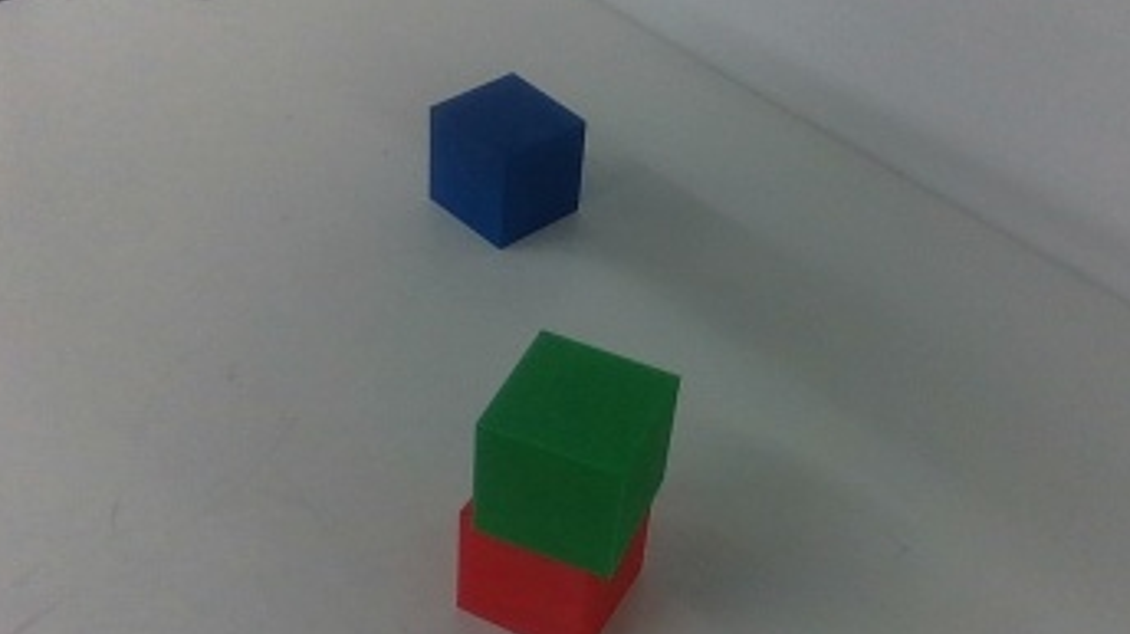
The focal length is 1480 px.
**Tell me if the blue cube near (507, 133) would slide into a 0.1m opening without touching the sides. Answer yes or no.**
Yes

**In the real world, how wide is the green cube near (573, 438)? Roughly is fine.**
Approximately 0.06m

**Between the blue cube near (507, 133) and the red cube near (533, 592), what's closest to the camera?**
The red cube

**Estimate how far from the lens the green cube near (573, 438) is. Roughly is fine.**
Approximately 0.46m

